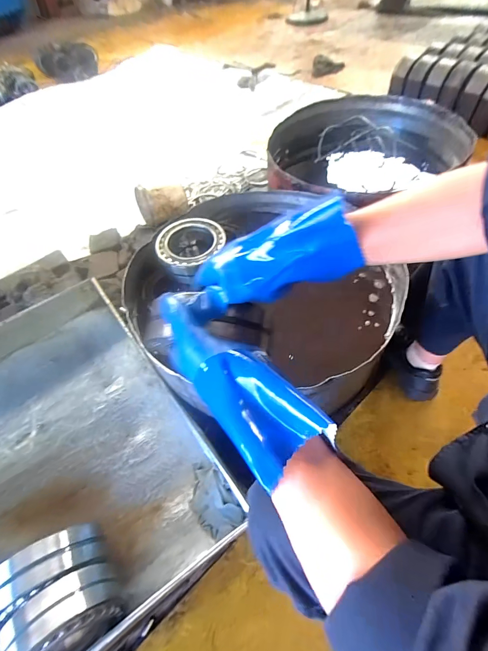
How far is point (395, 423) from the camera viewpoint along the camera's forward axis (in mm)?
775

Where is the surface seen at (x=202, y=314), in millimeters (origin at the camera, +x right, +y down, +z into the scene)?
(-45, -12, 332)

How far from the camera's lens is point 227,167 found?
1580mm

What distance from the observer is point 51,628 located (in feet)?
1.328

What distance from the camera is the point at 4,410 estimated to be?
76.3cm

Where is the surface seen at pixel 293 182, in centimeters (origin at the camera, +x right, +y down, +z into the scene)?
(12.7, -36.7, 78.5)

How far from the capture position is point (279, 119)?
6.479 feet

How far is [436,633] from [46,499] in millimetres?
724

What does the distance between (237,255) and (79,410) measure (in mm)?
647

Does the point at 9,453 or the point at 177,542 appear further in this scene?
the point at 9,453

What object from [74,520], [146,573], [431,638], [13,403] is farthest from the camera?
[13,403]

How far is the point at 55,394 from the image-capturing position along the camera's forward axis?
0.769 m

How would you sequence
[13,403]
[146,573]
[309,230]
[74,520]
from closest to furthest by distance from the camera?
1. [309,230]
2. [146,573]
3. [74,520]
4. [13,403]

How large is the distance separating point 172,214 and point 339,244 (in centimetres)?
110.2

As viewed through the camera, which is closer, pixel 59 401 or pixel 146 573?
pixel 146 573

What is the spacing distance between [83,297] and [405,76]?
5.675 feet

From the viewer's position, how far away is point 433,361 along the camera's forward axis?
720 mm

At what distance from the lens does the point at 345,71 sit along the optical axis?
196.7 cm

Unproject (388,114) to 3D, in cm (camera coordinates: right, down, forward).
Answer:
(46.6, -68.3, 98.7)

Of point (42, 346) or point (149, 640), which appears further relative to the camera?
point (42, 346)

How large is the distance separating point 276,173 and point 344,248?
0.625 meters

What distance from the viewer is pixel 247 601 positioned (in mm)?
615
